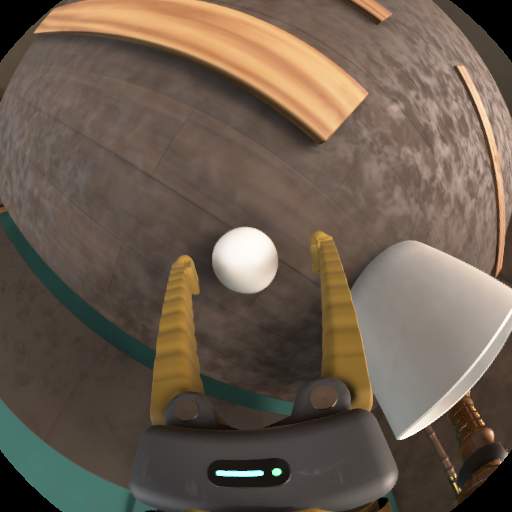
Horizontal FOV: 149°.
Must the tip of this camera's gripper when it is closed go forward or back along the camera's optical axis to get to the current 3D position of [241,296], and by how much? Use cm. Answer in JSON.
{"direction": "forward", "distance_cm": 9.9}

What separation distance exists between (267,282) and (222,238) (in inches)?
3.13

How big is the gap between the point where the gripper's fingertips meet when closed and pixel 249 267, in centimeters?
1.7

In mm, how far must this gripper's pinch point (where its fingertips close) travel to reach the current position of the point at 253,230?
37

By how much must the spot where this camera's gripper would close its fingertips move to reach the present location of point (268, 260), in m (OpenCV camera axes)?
(0.020, 0.003, 0.000)

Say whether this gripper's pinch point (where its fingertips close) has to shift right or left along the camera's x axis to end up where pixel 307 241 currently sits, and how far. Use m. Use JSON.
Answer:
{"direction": "right", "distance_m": 0.088}

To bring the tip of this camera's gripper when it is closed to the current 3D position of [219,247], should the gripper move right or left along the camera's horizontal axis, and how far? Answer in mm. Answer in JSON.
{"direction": "left", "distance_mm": 40}

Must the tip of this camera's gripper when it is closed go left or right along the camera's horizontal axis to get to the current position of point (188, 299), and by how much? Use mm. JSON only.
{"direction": "left", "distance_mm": 53}

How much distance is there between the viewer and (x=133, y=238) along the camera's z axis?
0.291 metres

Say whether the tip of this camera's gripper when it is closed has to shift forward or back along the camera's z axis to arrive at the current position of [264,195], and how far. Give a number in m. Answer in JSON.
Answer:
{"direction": "forward", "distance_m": 0.045}

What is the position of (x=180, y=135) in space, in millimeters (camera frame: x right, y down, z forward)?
(-116, -185, 242)

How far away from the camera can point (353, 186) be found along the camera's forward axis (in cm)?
27.7

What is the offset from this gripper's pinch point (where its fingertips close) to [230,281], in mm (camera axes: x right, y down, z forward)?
(-26, 28, -3)

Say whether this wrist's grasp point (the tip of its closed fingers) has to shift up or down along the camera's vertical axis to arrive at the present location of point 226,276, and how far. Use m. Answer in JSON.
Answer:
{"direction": "down", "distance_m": 0.022}

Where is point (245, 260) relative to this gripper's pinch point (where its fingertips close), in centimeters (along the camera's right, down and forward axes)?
(-0.7, 0.2, -1.4)

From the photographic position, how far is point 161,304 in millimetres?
334

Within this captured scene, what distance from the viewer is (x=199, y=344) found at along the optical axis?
1.211ft

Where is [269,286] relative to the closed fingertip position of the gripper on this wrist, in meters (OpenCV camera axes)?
(0.028, 0.050, 0.095)

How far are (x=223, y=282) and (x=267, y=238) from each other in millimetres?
80
